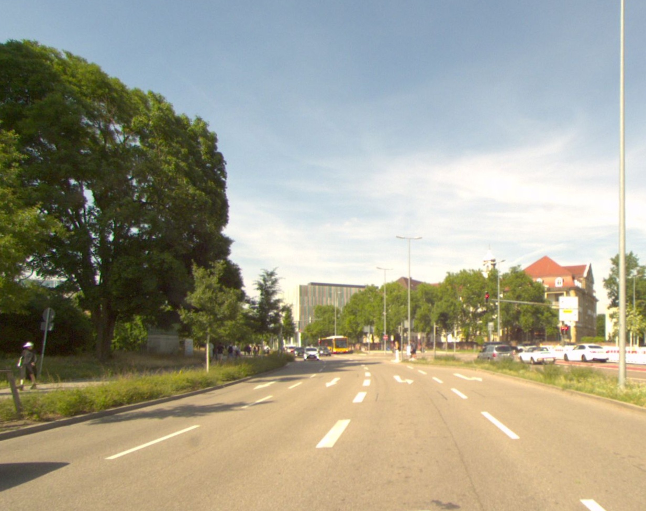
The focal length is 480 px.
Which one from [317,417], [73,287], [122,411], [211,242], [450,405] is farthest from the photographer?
[211,242]

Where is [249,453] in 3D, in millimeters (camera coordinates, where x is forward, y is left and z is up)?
(7649, 1163, -3190)

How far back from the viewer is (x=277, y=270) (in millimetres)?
34105

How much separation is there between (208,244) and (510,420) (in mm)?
26222

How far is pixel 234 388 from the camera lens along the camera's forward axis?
2088 cm

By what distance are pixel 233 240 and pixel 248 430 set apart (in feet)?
84.7

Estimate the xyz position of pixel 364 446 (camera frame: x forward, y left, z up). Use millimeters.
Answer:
(7521, -680, -3145)

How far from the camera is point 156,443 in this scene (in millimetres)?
9063

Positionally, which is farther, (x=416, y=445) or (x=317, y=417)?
(x=317, y=417)

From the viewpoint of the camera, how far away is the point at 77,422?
1159 cm

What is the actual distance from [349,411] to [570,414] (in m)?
5.47

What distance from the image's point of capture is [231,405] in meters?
14.7

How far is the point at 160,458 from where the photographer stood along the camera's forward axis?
7.76m

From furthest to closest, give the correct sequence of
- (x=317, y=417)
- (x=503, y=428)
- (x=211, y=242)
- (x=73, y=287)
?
(x=211, y=242) > (x=73, y=287) > (x=317, y=417) > (x=503, y=428)

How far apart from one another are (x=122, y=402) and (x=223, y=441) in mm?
6082

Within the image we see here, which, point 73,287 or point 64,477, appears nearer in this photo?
point 64,477

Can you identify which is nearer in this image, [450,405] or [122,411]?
[450,405]

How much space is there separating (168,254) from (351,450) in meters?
28.7

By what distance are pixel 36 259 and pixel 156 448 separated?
5317 mm

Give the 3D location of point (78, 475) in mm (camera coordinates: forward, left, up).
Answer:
(6974, 3317, -3074)

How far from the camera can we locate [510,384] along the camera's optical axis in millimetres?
16693

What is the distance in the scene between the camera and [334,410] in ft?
40.1

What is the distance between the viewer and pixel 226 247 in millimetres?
33457
